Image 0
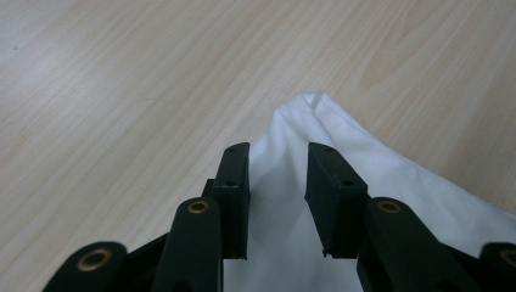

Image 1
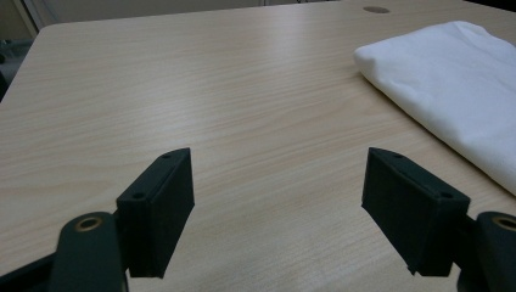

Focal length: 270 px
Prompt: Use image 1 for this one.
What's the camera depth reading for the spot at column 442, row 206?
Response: Approx. 0.066 meters.

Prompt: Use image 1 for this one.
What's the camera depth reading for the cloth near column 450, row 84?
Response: Approx. 0.214 meters.

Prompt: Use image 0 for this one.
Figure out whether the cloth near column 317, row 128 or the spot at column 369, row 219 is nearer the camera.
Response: The spot at column 369, row 219.

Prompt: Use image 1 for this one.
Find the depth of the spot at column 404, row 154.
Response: Approx. 0.187 meters.

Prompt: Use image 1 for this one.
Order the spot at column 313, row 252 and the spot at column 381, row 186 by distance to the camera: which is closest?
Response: The spot at column 381, row 186.

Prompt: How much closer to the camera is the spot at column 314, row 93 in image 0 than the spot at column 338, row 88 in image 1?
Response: 0.085 meters.

